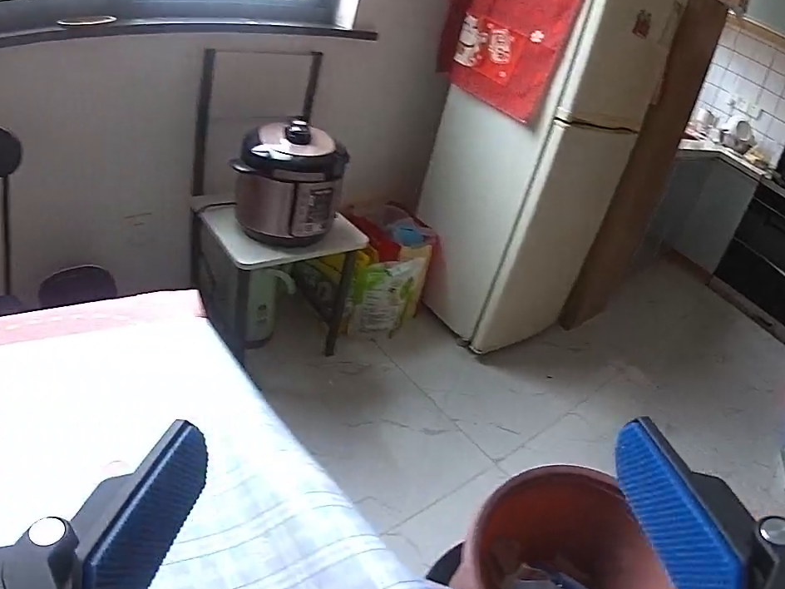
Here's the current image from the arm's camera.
Seen from the camera, the pot lies at a depth of 0.511 meters.
The width of the pressure cooker is 0.270 meters.
When the pressure cooker and the cream fridge are compared by distance to the camera, the closer is the pressure cooker.
